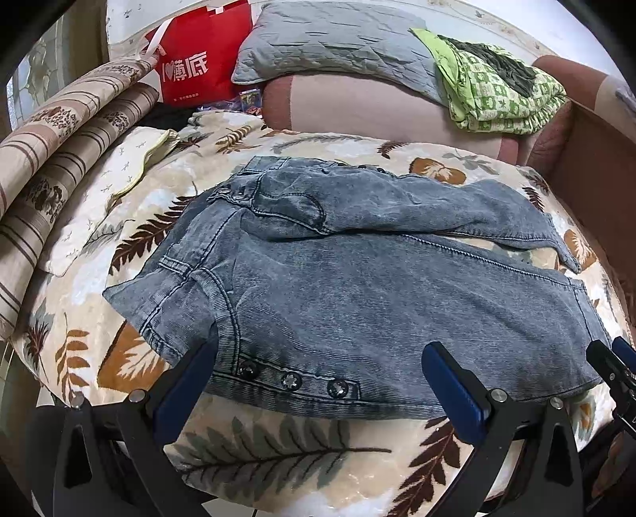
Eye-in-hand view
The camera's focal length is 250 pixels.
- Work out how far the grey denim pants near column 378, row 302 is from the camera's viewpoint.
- ~203 millimetres
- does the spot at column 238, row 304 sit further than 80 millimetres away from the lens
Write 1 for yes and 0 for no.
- 1
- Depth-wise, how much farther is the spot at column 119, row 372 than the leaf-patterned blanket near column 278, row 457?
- ~20 millimetres
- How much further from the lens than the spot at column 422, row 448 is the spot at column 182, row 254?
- ~78 millimetres
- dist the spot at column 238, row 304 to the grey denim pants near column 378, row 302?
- ~114 millimetres
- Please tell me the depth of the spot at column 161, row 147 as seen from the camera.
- ~424 millimetres
